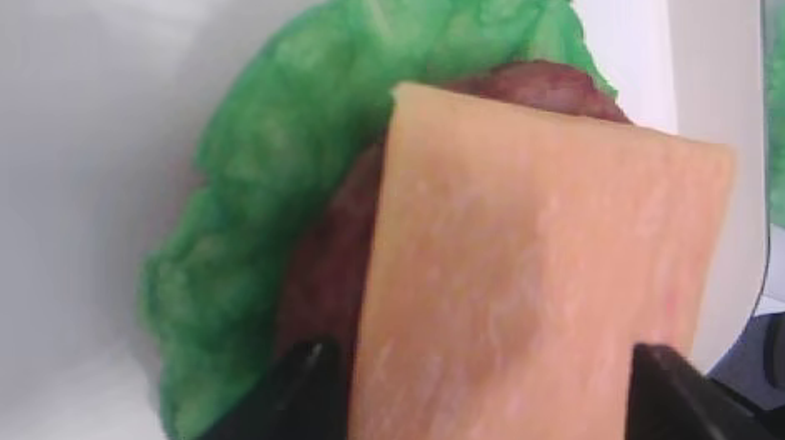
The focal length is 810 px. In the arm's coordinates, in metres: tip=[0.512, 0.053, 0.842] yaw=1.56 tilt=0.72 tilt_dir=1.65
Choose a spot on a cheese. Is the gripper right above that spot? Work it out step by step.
Cheese: at (532, 324)
Spot straight below the gripper: (444, 349)
Gap right in the image ≈ 0.017 m
Gap up in the image ≈ -0.001 m
Image right, in the arm's axes = (cos(yaw), sin(yaw)) = (cos(1.56), sin(1.56)) = (0.011, 1.000)
Image up, in the arm's axes = (-sin(yaw), cos(yaw)) = (-1.000, 0.011)
Move = gap right × image right + gap up × image up = 0.017 × (0.011, 1.000) + (-0.001) × (-1.000, 0.011) = (0.001, 0.017) m
New position = tip + move = (0.512, 0.053) + (0.001, 0.017) = (0.513, 0.070) m
Length of the move = √(0.001² + 0.017²) = 0.017 m
Lined up (within 0.02 m)? 0.017 < 0.02, so yes
